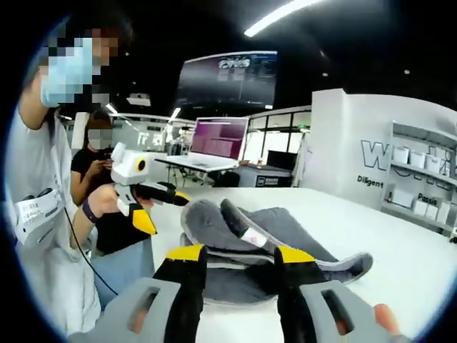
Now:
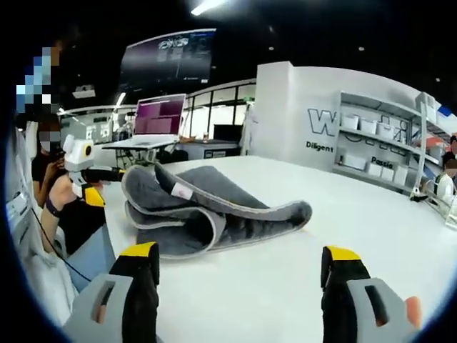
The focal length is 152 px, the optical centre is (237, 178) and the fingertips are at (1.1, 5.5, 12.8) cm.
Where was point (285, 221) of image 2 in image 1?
[345, 271]
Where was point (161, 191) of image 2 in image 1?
[228, 232]
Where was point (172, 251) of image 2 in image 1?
[233, 298]
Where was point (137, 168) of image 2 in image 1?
[202, 202]
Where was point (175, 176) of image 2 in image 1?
[247, 219]
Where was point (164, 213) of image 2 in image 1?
[228, 255]
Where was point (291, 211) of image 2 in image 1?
[354, 263]
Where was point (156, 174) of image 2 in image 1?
[223, 212]
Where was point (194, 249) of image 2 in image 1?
[257, 298]
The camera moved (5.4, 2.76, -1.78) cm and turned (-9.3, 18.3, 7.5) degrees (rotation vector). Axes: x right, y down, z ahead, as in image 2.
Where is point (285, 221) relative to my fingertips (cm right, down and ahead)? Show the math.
In image 1: (345, 271)
Lens distortion: too large to triangulate
Depth ~ 28.5 cm
Right of the camera ~ 9.6 cm
Down from the camera ~ 8.5 cm
Offset = (right, down, depth) - fingertips = (9.6, 8.5, 28.5) - (1.1, 5.5, 12.8) = (8.5, 3.0, 15.7) cm
Between the fingers? no
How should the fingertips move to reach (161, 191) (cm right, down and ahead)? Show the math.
In image 1: (228, 232)
Lens distortion: too large to triangulate
Depth ~ 22.2 cm
Right of the camera ~ -12.4 cm
Down from the camera ~ 2.0 cm
Offset = (right, down, depth) - fingertips = (-12.4, 2.0, 22.2) - (1.1, 5.5, 12.8) = (-13.5, -3.5, 9.4) cm
Between the fingers? no
